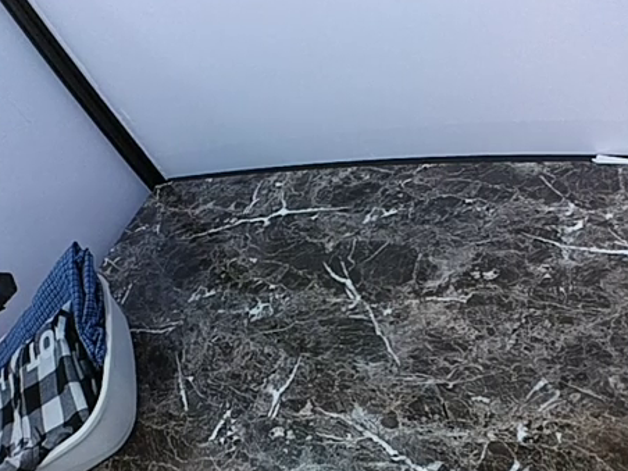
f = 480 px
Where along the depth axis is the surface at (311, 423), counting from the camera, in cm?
Maybe 41.7 cm.
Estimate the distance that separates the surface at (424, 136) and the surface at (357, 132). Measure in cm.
approx 9.4 cm
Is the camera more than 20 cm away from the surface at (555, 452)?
yes
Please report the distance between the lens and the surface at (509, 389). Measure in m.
I'd estimate 0.358 m.
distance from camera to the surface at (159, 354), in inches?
Around 22.3 in.
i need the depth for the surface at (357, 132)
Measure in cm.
Looks like 65.0 cm.
